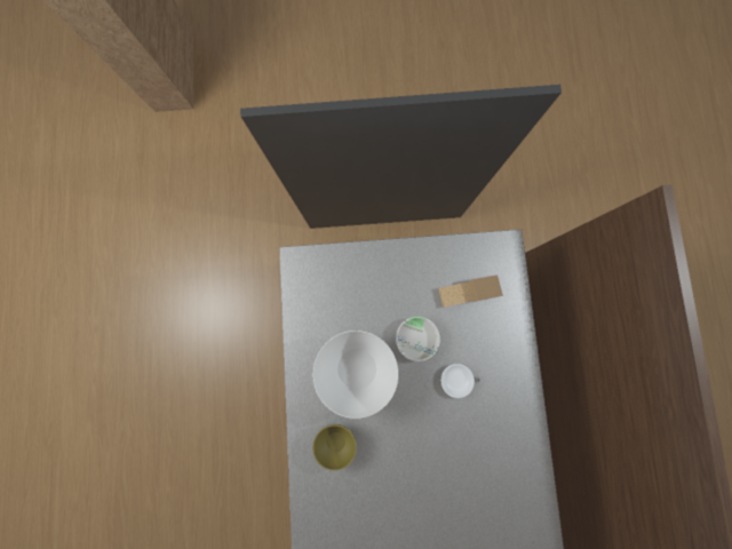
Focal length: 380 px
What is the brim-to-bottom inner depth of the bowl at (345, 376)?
10.5 centimetres.
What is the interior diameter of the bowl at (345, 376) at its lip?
20.0 centimetres.
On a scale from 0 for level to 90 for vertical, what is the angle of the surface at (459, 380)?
2°.
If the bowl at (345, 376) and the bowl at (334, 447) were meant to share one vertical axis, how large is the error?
19.3 centimetres.
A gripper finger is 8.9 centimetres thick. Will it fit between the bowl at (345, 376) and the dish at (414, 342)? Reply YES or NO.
NO.
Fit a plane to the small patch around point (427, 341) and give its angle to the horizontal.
0°.
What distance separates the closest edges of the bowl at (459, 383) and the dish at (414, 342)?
5.0 centimetres.
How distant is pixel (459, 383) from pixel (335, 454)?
36.8 centimetres.
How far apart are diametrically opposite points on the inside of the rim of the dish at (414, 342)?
10.8 centimetres.
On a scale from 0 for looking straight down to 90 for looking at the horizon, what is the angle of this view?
8°.
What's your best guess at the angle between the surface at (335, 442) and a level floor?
0°.
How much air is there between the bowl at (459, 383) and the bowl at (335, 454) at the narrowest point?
25.7 centimetres.
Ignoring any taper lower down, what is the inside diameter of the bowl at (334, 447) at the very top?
10.2 centimetres.
